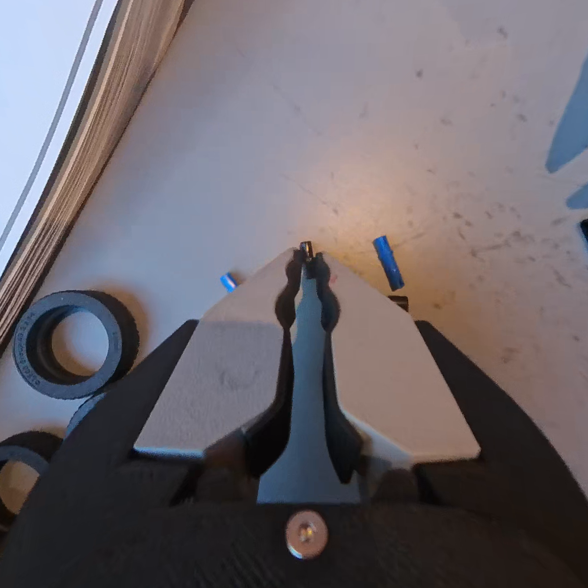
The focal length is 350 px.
In camera coordinates, the bench @ [390, 71] has a depth of 154 mm.
In terms of distance to the camera, between the spot at [231, 467] and the blue pin @ [388, 261] the larger belongs to the blue pin @ [388, 261].
Checking the spot at [211, 381] against the spot at [286, 50], the one with less depth is the spot at [211, 381].
